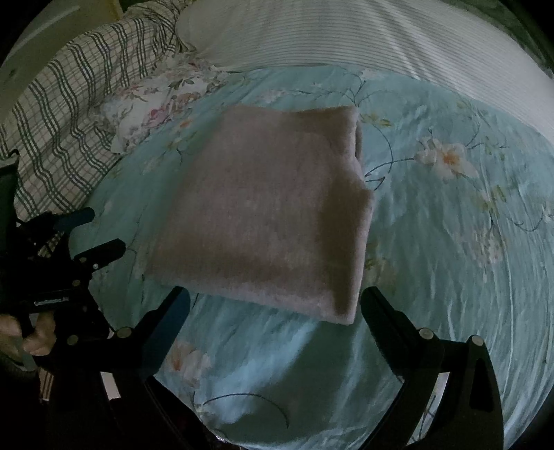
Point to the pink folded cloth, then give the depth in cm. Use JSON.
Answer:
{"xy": [270, 215], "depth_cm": 19.8}

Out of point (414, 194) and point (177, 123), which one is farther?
point (177, 123)

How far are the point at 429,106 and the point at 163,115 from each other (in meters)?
0.705

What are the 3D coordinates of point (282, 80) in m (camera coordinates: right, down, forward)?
(0.019, -0.385, 0.450)

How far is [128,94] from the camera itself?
1.468 feet

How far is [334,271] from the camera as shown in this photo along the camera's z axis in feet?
0.511

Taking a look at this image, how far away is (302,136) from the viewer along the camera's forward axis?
250 mm

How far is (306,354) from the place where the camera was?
15.8cm

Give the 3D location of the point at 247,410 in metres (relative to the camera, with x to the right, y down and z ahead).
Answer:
(-0.025, 0.162, 0.139)

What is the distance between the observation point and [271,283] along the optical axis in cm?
16.5

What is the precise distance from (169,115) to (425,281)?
28.51 inches

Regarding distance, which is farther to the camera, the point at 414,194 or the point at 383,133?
the point at 383,133

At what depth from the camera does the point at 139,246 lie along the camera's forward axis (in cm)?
27.0

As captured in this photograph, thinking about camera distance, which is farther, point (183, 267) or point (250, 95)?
point (250, 95)

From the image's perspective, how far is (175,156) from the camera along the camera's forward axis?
0.397 m

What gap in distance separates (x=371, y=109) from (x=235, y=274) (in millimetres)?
376

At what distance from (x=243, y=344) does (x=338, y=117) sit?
0.962ft

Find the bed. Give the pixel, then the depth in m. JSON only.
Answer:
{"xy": [450, 242], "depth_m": 0.163}

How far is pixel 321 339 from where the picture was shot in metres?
0.162
